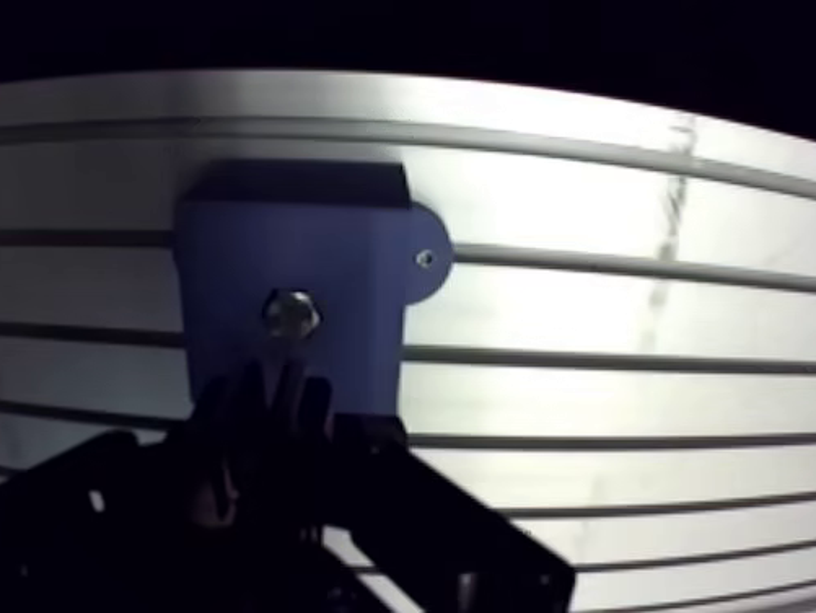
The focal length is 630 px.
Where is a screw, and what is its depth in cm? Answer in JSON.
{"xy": [292, 315], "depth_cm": 19.9}
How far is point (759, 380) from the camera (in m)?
0.298
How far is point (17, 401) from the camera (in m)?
0.300
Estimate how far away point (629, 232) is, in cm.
26.1
